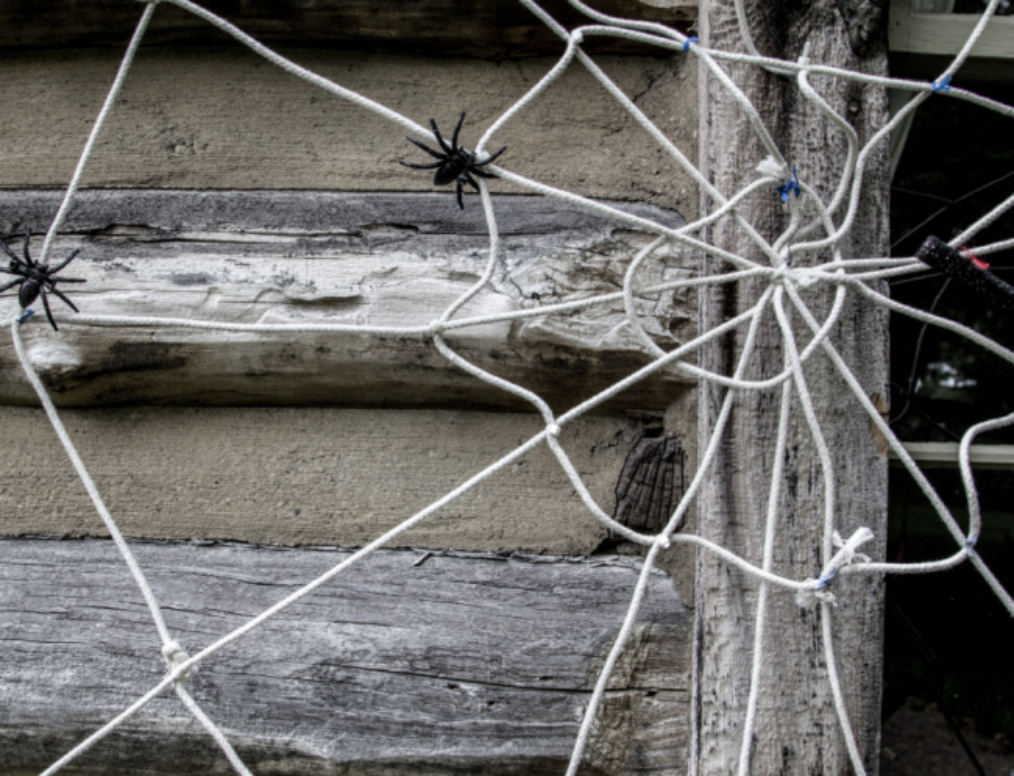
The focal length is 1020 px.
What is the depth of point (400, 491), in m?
0.872
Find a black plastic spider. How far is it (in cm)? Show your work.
Location: (454, 161)
Edges: (409, 138), (495, 177)
Apparent span = sqrt((495 - 409)^2 + (177 - 138)^2) = 94 px
True span ≈ 6.6 cm
Distance = focal length * true span / apparent span = 1020 * 6.6 / 94 = 71.6 cm
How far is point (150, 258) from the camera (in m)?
0.861
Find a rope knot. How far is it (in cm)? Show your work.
Location: (835, 567)
Edges: (802, 606), (868, 528)
Apparent span = sqrt((868 - 802)^2 + (606 - 528)^2) = 102 px
True span ≈ 7.2 cm
Distance = focal length * true span / apparent span = 1020 * 7.2 / 102 = 72.0 cm
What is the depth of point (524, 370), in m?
0.850
